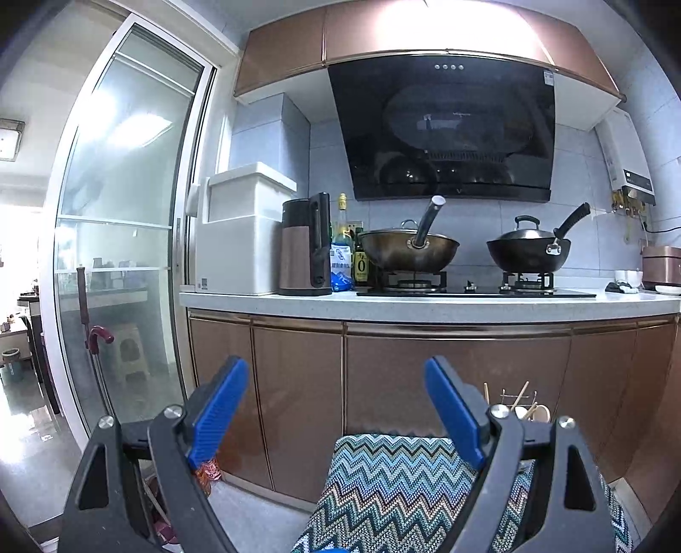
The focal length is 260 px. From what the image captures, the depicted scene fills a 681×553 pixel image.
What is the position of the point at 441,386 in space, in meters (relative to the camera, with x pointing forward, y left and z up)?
(0.097, -0.043, -0.041)

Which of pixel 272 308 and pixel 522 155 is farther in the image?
pixel 522 155

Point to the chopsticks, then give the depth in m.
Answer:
(520, 394), 0.393 m

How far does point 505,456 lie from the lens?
0.166 feet

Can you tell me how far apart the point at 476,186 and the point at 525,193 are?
24.2 centimetres

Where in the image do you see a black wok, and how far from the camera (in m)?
[528, 253], 0.628 m

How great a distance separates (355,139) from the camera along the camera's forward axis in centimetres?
90.5

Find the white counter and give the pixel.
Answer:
(426, 306)

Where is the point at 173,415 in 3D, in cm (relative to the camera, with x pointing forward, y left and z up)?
(6.9, 5.7, -4.5)

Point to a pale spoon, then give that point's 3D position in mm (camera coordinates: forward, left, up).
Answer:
(541, 413), at (345, -395, -247)

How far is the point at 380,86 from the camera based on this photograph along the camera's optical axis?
726 mm

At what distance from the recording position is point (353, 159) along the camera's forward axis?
971 mm

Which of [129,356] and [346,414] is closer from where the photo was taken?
[346,414]

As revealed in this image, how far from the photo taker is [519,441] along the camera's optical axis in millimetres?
54

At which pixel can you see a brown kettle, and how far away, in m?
(304, 247), 0.665 m

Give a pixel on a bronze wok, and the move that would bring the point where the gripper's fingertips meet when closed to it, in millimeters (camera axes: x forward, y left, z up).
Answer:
(409,251), offset (579, -201, 132)

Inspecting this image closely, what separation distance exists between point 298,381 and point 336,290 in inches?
11.96

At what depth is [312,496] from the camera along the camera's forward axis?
0.670m

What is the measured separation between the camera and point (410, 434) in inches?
22.08

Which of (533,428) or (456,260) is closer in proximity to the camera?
(533,428)

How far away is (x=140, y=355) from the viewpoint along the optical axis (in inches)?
30.10

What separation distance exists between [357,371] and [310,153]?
108.0cm

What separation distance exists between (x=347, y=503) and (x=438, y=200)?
59.4cm
